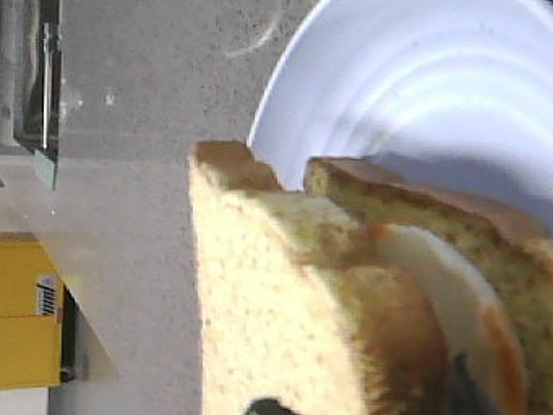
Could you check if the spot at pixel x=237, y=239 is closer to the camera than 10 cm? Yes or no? no
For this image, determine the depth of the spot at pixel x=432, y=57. 22.1 cm
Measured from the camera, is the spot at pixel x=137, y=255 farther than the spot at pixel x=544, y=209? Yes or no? yes
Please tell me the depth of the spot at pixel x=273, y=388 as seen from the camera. 18.7 cm
